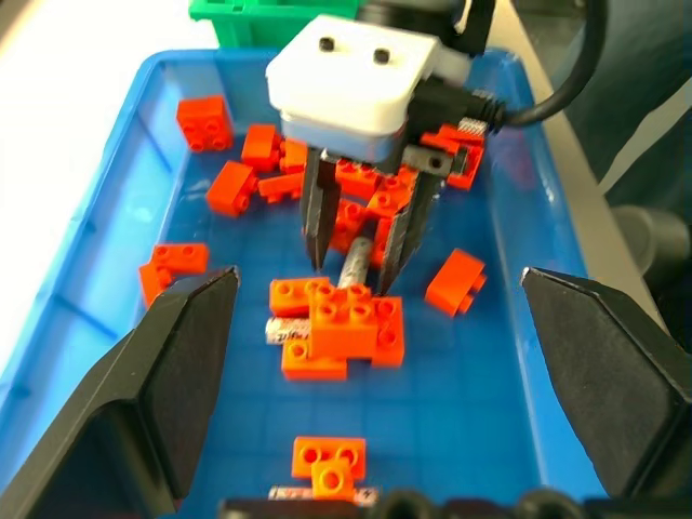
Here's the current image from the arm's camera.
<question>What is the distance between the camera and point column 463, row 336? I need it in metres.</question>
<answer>~0.217 metres</answer>
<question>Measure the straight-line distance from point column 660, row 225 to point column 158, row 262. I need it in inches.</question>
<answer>~15.8 inches</answer>
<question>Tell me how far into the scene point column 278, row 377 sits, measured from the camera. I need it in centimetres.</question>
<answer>~20.9 centimetres</answer>
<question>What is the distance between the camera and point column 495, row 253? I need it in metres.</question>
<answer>~0.239 metres</answer>
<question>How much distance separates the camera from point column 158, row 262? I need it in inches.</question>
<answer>~9.0 inches</answer>
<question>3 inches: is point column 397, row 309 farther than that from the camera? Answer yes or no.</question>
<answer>yes</answer>
